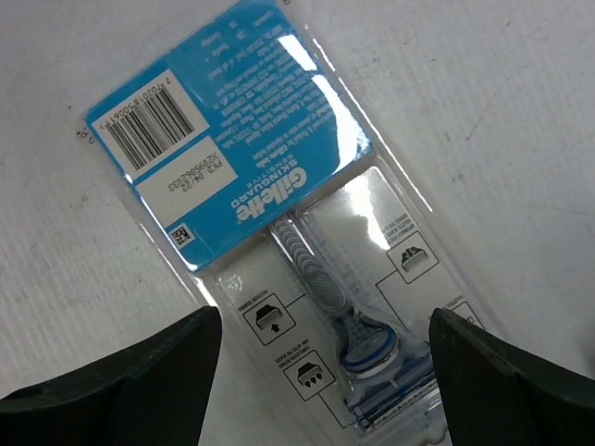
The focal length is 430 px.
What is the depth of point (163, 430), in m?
0.100
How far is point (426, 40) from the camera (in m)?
0.171
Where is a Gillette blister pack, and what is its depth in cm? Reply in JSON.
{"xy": [270, 191], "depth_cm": 15.2}
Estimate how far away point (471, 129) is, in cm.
17.3
